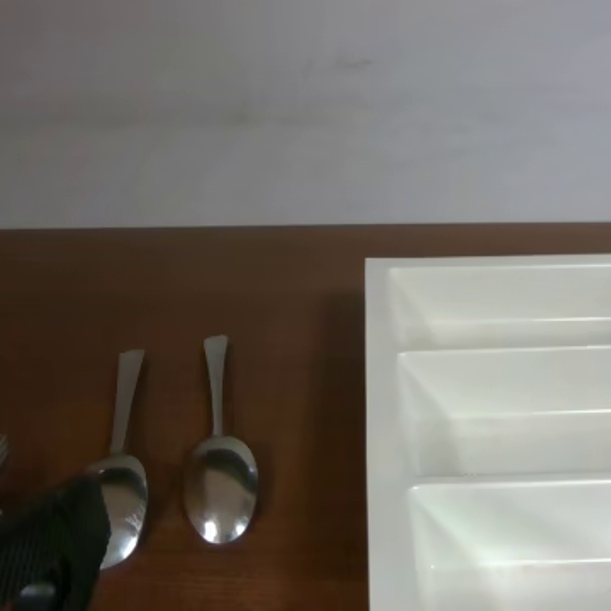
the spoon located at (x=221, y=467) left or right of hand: left
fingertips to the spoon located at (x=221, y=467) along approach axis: 16 cm
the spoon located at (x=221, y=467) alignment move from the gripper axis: left: 8 cm, down: 14 cm
